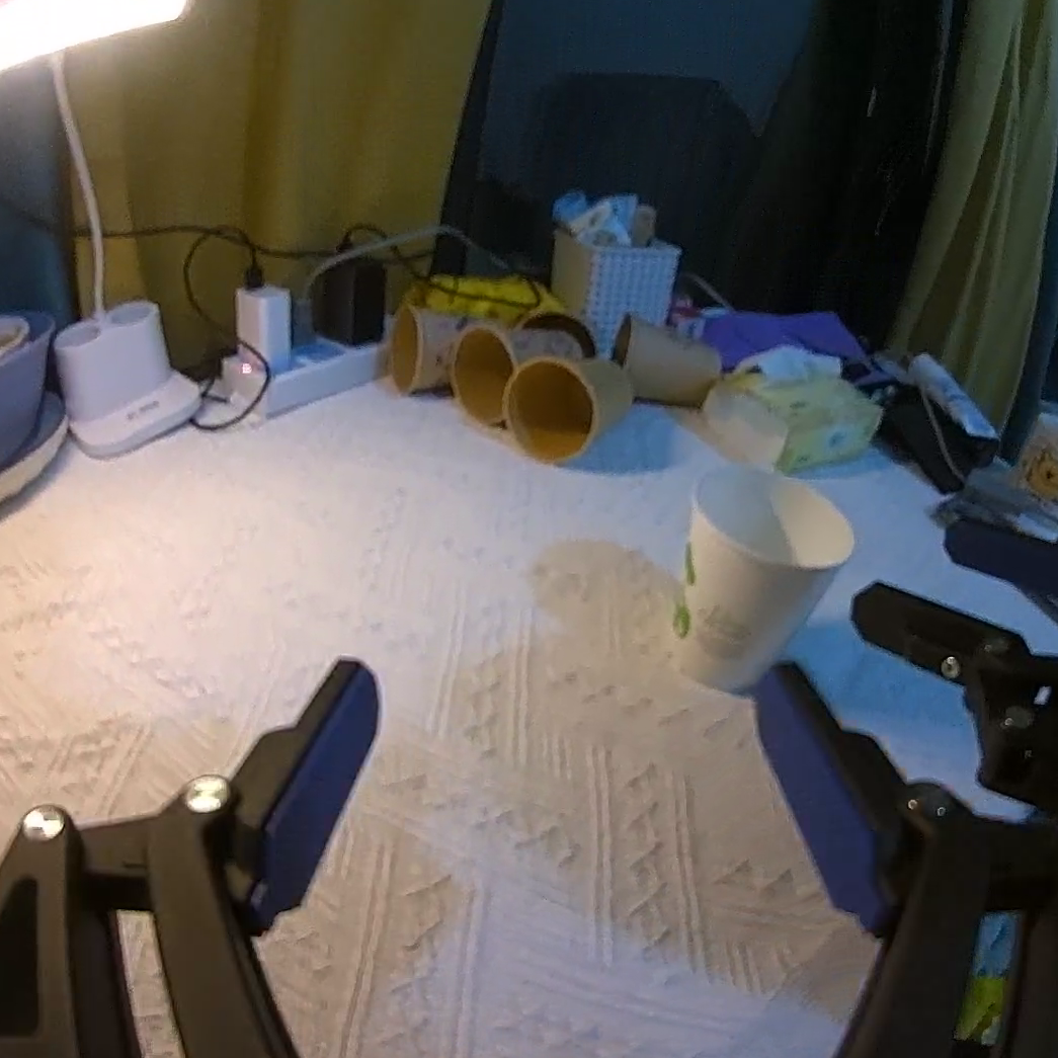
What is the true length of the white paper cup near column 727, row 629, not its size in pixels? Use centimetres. approx. 9.7 centimetres
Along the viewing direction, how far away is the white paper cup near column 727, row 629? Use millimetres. approx. 243 millimetres
